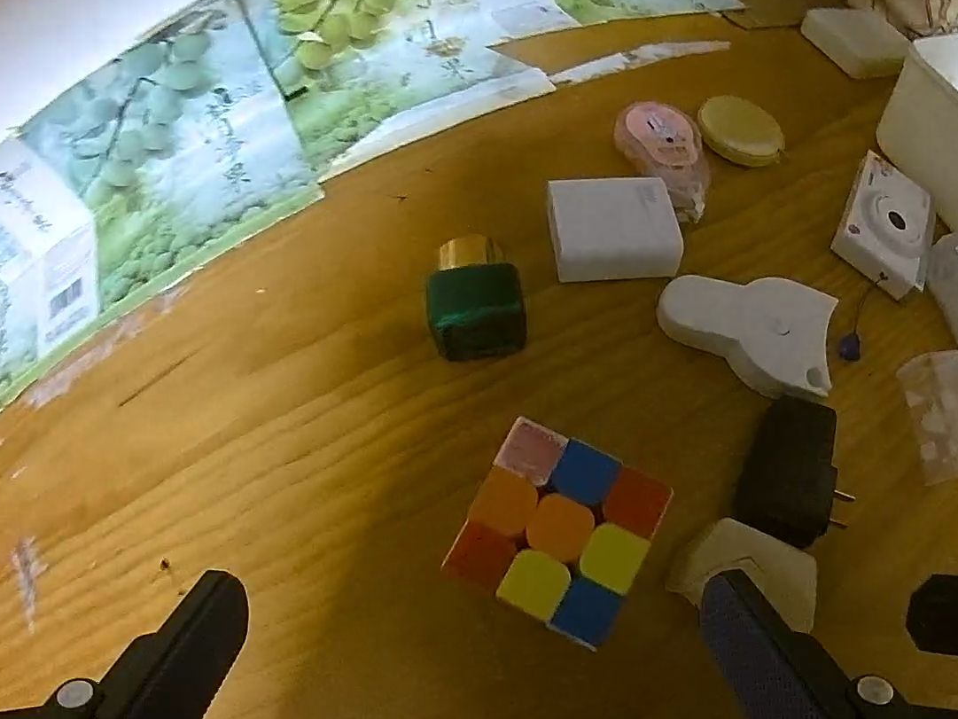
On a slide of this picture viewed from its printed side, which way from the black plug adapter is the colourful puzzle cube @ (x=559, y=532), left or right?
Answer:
Left
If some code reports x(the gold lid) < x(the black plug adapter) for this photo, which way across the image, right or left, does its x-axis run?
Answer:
Right
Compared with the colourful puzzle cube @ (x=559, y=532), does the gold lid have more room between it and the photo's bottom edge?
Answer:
Yes
